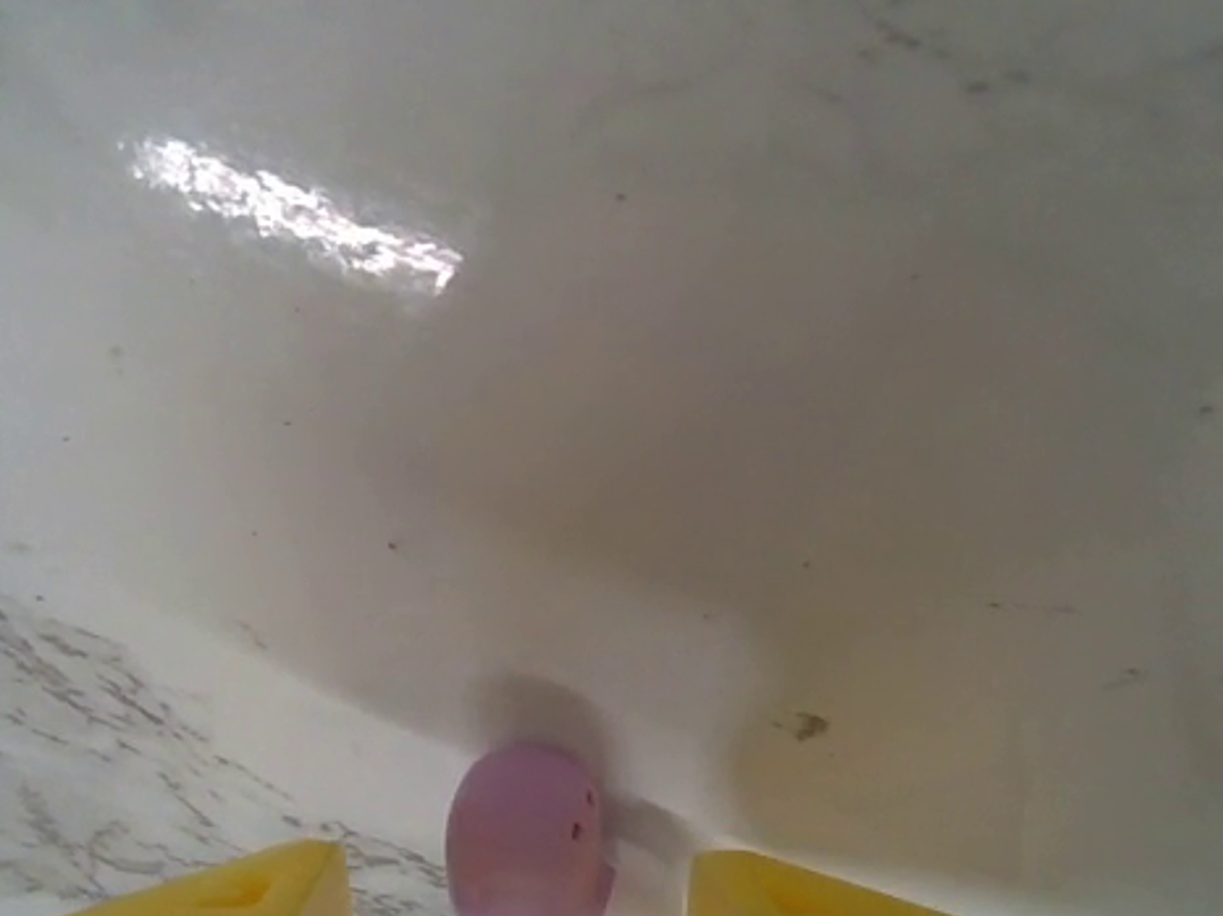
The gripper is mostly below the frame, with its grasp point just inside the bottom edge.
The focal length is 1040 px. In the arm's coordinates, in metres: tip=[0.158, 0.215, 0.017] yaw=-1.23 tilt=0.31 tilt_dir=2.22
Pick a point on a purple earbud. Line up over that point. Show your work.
Purple earbud: pixel (528, 875)
Spot straight below the gripper: (518, 889)
Gap right in the picture: about 0.001 m
Gap up in the picture: about 0.005 m
Picture right, in the arm's axes = (cos(yaw), sin(yaw)) = (cos(-1.23), sin(-1.23)) = (0.334, -0.942)
Picture up, in the arm's axes = (-sin(yaw), cos(yaw)) = (0.942, 0.334)
Move = gap right * picture right + gap up * picture up = 0.001 * (0.334, -0.942) + 0.005 * (0.942, 0.334) = (0.005, 0.001) m
Goal = tip + move = (0.158, 0.215) + (0.005, 0.001) = (0.163, 0.216) m
Distance to move = sqrt(0.005^2 + 0.001^2) = 0.005 m
Already lined up (within 0.02 m)? 0.005 < 0.02, so yes
